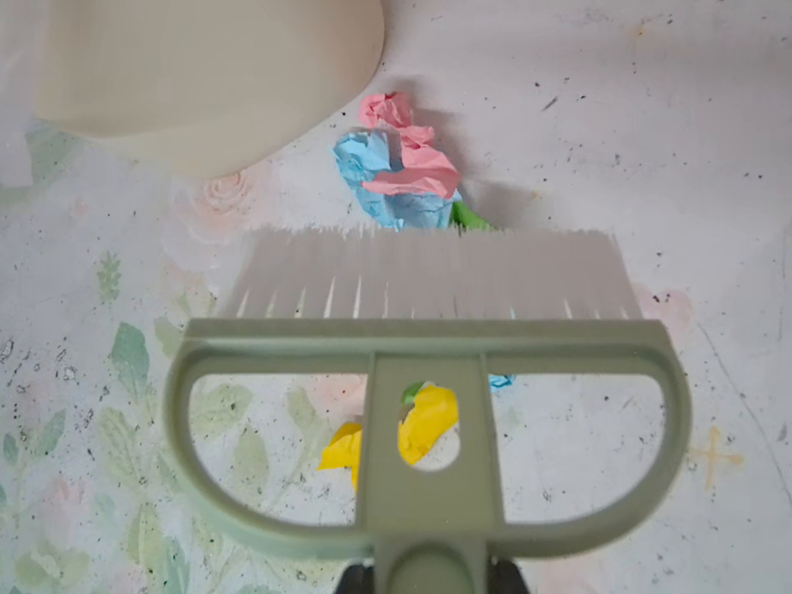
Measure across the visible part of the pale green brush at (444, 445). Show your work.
True size ≈ 8.8 cm
Endpoints: (285, 555), (639, 311)
Size in the image = sqrt((639 - 285)^2 + (555 - 311)^2) = 430 px
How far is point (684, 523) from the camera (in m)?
0.268
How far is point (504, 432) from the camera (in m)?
0.303
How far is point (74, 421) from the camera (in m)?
0.402
